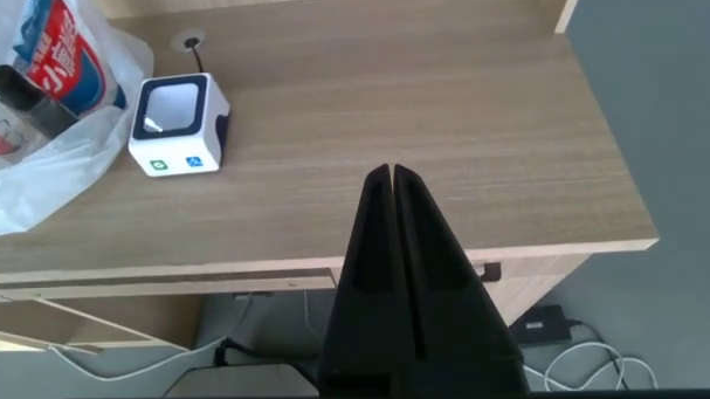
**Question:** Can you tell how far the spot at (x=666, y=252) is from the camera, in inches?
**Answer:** Approx. 45.2in

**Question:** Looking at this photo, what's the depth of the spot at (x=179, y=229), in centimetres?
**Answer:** Approx. 44.2cm

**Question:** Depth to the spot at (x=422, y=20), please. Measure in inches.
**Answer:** Approx. 23.7in

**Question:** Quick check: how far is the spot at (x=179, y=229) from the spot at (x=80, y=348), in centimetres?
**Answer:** Approx. 92.0cm

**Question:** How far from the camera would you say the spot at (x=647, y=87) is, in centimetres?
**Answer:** Approx. 141.8cm

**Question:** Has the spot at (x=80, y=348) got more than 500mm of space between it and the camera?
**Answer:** Yes

